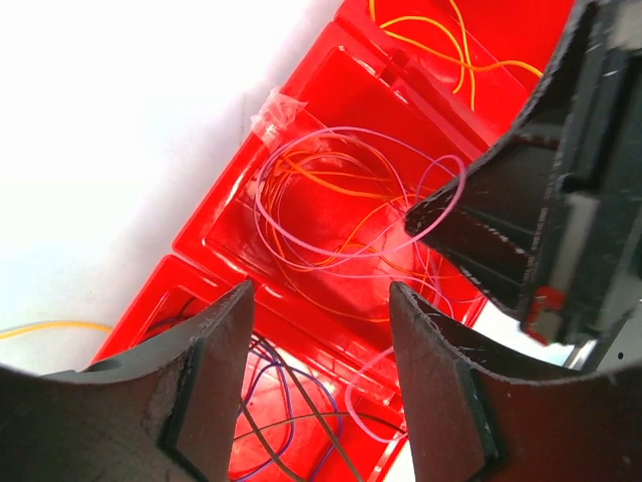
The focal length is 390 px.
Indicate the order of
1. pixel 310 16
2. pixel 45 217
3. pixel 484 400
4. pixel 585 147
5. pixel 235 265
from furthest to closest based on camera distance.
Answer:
pixel 310 16
pixel 45 217
pixel 235 265
pixel 585 147
pixel 484 400

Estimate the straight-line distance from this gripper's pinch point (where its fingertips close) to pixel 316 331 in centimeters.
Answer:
2.9

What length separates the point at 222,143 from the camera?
0.23 metres

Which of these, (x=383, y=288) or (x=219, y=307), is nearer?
(x=219, y=307)

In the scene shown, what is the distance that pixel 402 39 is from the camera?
0.853ft

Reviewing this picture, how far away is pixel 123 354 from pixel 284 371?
0.563ft

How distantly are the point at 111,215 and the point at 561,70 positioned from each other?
216 millimetres

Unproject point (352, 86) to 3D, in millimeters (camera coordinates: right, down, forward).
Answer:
(13, -73, 182)

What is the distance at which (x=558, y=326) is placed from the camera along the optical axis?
0.12 metres

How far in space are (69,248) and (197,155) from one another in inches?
3.37

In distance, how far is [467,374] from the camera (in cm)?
7.0

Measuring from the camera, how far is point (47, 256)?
20.8 cm

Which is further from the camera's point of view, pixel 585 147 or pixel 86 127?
pixel 86 127

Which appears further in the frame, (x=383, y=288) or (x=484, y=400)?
(x=383, y=288)

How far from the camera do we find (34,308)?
20.7 cm

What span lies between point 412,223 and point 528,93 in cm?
18.2

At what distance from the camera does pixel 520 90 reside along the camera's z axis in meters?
0.29

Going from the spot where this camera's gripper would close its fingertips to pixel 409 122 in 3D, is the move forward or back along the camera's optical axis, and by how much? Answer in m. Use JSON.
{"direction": "forward", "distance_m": 0.041}

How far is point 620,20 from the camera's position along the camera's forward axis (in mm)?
91

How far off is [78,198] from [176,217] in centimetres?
5.1

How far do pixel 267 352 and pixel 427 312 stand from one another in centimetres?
15.3

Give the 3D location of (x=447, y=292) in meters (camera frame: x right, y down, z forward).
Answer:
(0.080, 0.031, 0.253)

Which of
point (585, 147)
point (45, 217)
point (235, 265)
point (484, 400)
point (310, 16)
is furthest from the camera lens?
point (310, 16)

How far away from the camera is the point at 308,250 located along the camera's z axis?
24.4 centimetres

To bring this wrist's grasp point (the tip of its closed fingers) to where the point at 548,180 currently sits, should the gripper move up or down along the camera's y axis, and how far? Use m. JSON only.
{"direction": "up", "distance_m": 0.038}

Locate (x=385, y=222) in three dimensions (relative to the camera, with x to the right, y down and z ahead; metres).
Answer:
(0.041, -0.014, 0.260)

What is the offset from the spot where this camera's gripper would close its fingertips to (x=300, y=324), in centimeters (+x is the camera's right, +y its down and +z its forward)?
(-0.8, 1.7, 1.9)
